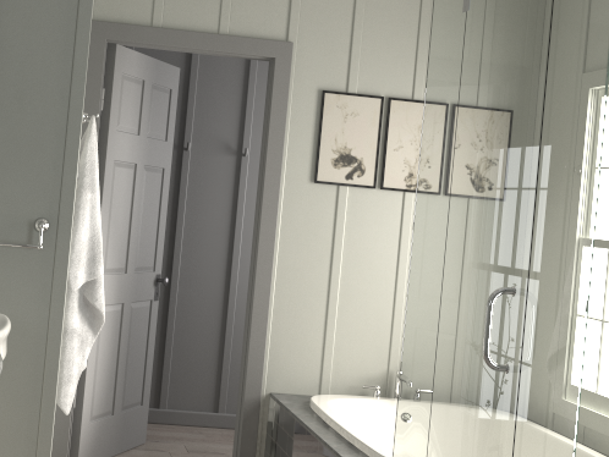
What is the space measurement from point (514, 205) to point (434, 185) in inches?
23.9

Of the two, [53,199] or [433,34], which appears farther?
[53,199]

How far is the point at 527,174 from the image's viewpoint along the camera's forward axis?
295 centimetres

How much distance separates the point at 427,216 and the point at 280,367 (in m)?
1.97

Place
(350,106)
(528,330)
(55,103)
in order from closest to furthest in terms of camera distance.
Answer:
(528,330) → (55,103) → (350,106)

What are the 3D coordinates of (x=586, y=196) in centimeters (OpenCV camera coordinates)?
(65, -8, 265)

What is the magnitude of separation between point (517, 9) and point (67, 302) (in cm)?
213

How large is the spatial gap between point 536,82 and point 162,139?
321 cm

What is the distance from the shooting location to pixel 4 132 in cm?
405

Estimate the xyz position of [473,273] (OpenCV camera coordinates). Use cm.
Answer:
(48, 13, 324)

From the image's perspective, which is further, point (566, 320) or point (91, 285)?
point (91, 285)

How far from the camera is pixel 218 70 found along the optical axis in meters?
6.59

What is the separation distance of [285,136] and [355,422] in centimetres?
141

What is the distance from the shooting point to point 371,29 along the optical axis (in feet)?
17.9

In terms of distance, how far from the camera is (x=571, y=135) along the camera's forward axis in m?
2.74

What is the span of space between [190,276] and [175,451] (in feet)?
3.78

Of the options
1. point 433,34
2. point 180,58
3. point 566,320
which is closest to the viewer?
point 566,320

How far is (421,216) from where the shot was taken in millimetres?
3699

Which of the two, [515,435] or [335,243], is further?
[335,243]

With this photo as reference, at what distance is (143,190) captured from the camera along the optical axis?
5.66m

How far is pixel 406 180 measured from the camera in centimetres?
551

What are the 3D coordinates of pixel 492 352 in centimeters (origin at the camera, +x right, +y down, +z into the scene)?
(51, 34, 308)

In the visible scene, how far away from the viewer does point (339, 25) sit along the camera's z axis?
5.41 meters
